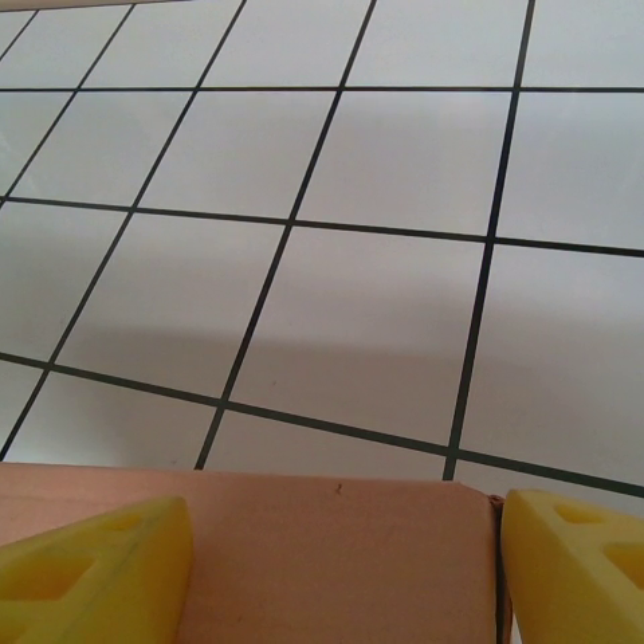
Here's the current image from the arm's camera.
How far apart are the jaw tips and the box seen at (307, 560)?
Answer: 0.3 in.
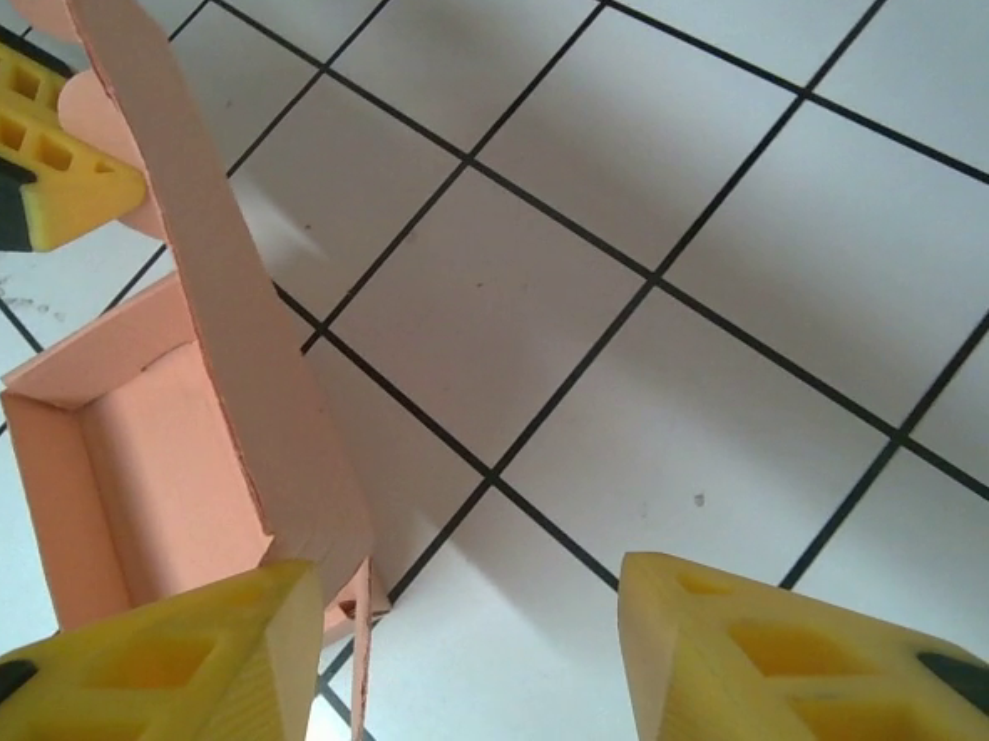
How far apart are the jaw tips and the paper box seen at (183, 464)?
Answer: 9.0 in.
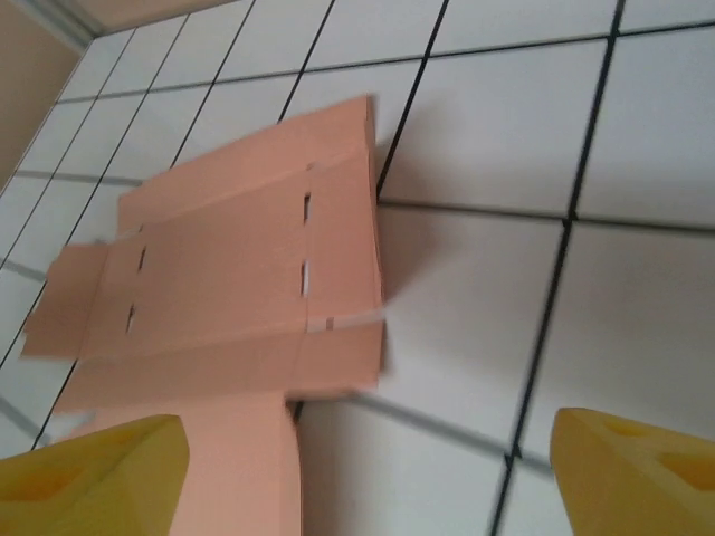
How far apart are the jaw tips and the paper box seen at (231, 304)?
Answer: 7.4 in.
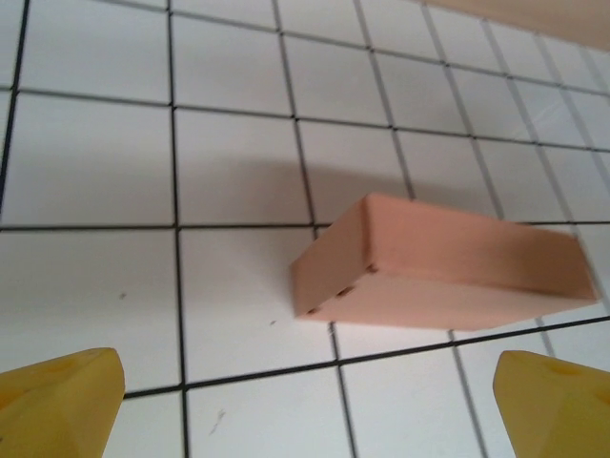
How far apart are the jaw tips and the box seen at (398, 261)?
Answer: 3.7 in.
